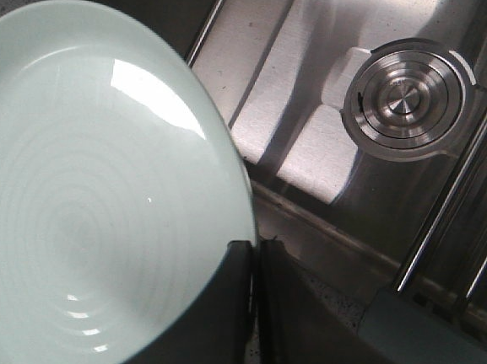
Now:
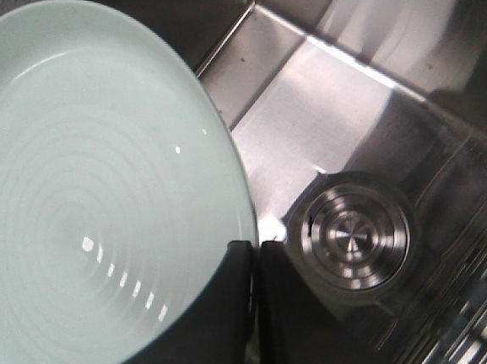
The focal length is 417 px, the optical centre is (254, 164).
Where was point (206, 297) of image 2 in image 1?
on the gripper
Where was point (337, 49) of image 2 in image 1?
out of view
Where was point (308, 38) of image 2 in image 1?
out of view
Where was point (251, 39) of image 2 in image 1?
out of view
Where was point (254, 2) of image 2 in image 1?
out of view
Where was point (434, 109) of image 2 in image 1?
out of view
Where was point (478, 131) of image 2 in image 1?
out of view
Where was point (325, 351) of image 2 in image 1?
on the gripper
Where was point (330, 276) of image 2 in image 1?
[389, 142]
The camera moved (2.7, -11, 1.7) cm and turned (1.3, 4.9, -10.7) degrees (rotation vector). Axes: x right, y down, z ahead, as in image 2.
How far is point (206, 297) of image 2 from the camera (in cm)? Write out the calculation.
In image 1: it moves with the camera, so can't triangulate
Estimated depth ≈ 8.5 cm
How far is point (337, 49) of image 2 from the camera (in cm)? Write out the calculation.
In image 1: out of view, so can't triangulate
Estimated depth ≈ 49.9 cm
